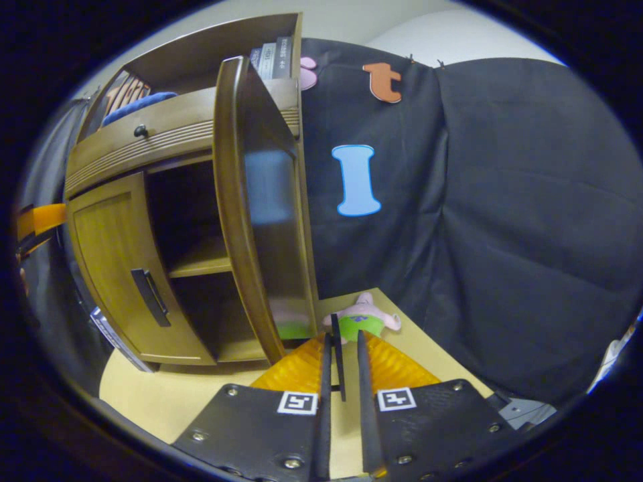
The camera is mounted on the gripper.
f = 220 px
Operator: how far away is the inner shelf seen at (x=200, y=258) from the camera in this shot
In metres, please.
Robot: 0.414 metres.
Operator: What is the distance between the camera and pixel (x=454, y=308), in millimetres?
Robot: 841 millimetres.
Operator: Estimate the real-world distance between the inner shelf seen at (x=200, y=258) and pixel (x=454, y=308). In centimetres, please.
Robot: 104.6 centimetres.
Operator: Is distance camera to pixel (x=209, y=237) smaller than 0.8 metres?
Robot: Yes.
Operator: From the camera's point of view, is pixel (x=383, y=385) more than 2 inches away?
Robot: Yes.
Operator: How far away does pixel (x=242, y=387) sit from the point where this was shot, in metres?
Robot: 0.067 metres.
